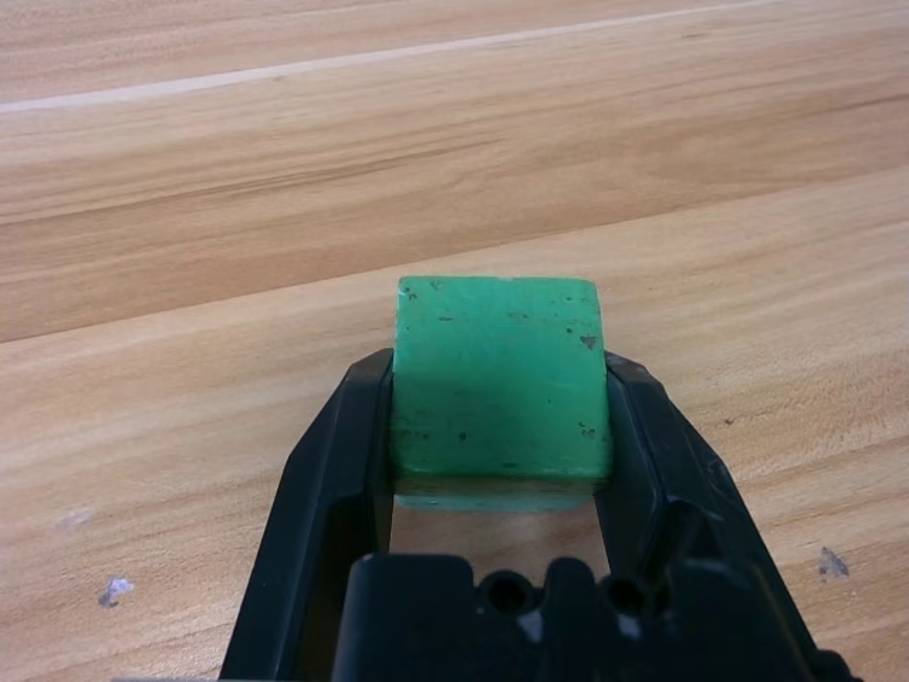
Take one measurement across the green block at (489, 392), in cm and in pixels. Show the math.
Real span ≈ 3.8 cm
Endpoints: (392, 392), (607, 392)
Apparent span = 607 - 392 = 215 px
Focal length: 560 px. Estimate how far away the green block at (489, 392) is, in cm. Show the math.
Distance from the camera = focal length · real span / apparent span = 560 · 3.8 / 215 = 9.9 cm
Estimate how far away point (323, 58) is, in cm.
20.8
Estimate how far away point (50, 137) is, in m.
0.189
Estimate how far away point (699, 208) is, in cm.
18.0
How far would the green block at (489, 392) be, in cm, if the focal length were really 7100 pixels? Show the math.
Distance from the camera = focal length · real span / apparent span = 7100 · 3.8 / 215 = 125.5 cm
